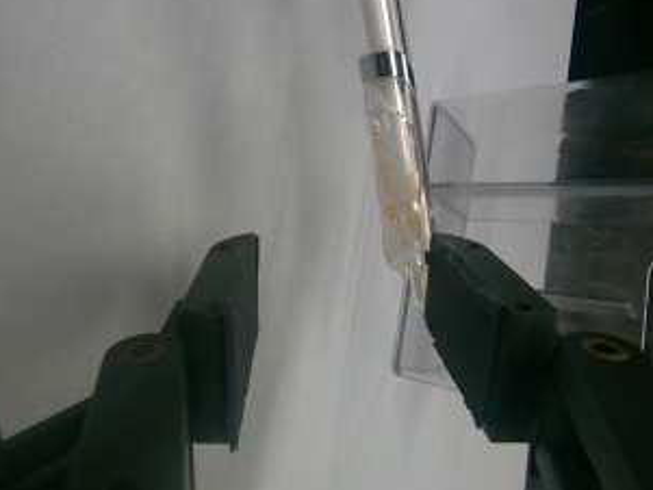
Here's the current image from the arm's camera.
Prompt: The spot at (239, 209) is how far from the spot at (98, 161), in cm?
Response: 4.1 cm

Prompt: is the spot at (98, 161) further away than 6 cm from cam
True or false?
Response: true

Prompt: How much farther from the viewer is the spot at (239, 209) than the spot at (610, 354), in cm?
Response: 6.0 cm

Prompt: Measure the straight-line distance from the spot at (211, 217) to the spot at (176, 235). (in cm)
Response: 1.2 cm

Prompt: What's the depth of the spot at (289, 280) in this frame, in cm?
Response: 14.5 cm

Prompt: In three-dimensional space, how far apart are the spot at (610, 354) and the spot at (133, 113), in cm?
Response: 9.8 cm

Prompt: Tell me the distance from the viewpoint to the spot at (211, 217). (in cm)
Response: 11.9 cm

